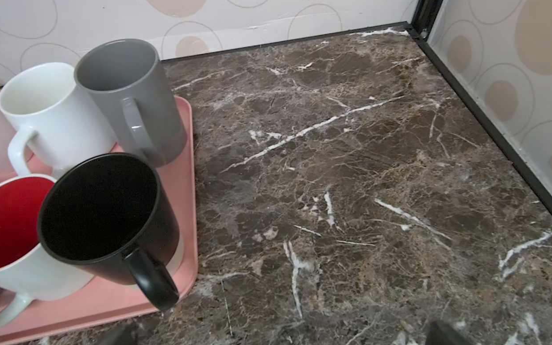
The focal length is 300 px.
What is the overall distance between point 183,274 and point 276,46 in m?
0.370

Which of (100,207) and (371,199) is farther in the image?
(371,199)

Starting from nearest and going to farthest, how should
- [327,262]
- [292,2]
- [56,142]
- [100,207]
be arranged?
[100,207] < [327,262] < [56,142] < [292,2]

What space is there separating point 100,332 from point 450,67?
2.031 ft

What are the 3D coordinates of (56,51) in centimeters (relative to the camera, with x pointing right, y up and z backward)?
(-35.3, 18.3, -48.1)

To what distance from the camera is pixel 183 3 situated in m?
0.465

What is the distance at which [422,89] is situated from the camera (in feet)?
1.403

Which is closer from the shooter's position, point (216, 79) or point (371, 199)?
point (371, 199)

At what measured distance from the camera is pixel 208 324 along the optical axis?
0.897 ft

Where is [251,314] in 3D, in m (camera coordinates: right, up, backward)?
(-0.022, -0.123, -0.277)

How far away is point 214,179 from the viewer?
14.10 inches

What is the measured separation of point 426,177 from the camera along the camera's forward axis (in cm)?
34.8

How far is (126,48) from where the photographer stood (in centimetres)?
31.6

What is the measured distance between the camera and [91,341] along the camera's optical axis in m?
0.271

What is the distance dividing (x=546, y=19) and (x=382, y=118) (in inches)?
8.63

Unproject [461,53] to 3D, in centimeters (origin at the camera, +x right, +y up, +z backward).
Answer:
(31.3, 18.9, -49.4)

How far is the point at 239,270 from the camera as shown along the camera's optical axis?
0.298 m

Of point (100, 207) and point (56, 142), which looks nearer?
point (100, 207)

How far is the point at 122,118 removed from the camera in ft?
0.978

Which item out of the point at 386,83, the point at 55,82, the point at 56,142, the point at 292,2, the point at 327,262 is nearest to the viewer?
the point at 327,262

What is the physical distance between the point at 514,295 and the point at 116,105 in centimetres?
41.1

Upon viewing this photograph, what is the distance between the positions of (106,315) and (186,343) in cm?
7.9

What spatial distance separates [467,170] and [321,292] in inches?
8.83
